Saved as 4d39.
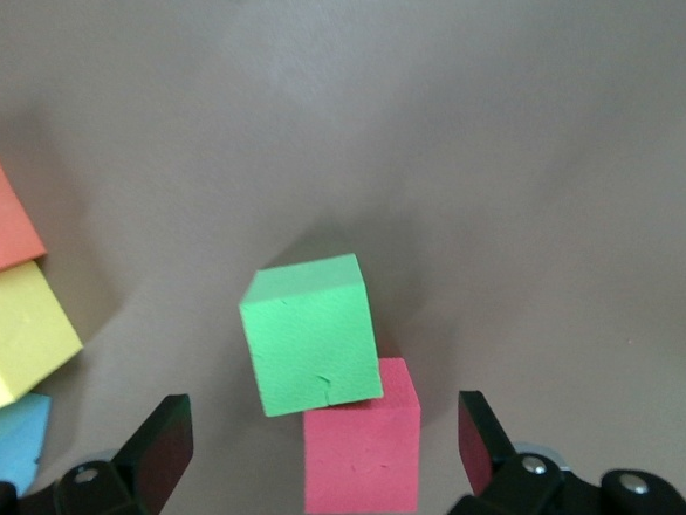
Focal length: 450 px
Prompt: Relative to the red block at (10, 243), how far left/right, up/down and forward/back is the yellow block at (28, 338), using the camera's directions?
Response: 0.010 m to the right, 0.051 m down, 0.000 m back.

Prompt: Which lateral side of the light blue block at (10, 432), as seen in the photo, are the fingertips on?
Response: Right.

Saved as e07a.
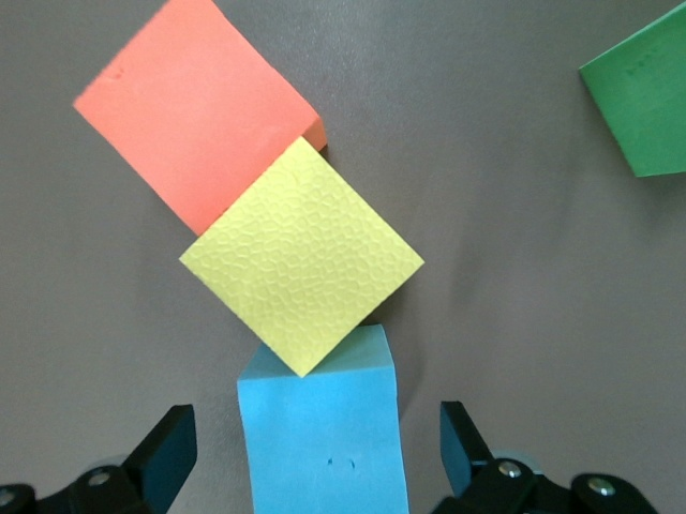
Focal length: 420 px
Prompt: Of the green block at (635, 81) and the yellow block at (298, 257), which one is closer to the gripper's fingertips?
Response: The yellow block.

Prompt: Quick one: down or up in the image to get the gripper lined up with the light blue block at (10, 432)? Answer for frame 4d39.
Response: Down.

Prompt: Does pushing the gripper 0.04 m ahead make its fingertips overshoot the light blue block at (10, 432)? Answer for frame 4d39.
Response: Nope.

